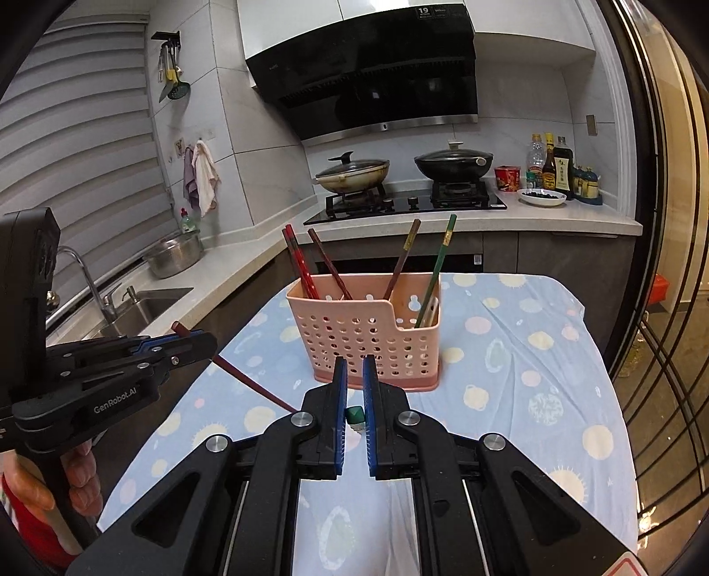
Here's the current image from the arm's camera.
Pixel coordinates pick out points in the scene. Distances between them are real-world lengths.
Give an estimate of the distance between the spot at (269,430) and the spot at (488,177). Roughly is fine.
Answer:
~1400 millimeters
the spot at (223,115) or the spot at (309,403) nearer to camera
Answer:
The spot at (309,403)
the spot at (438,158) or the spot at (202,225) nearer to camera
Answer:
The spot at (438,158)
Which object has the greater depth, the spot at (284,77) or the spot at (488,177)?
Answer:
The spot at (488,177)
